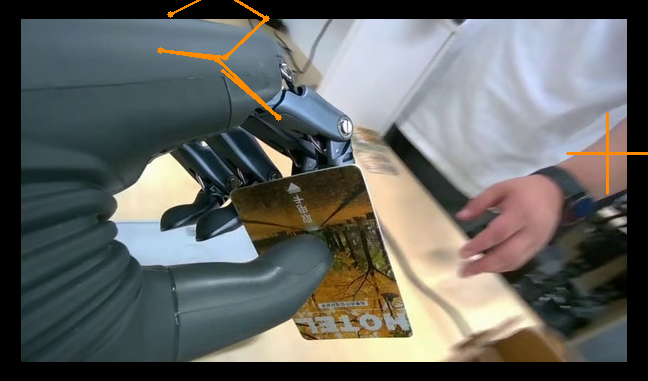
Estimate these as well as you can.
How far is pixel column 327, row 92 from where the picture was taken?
Looks like 482 millimetres.
